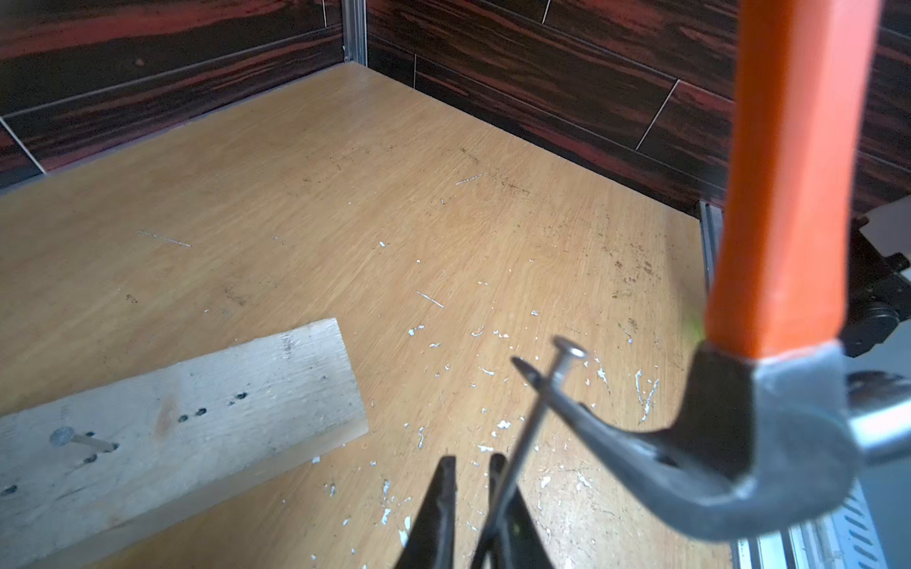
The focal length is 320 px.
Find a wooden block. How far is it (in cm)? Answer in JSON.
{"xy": [216, 421], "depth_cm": 19.1}
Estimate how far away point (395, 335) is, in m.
0.294
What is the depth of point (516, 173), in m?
0.504
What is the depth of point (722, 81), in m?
0.468
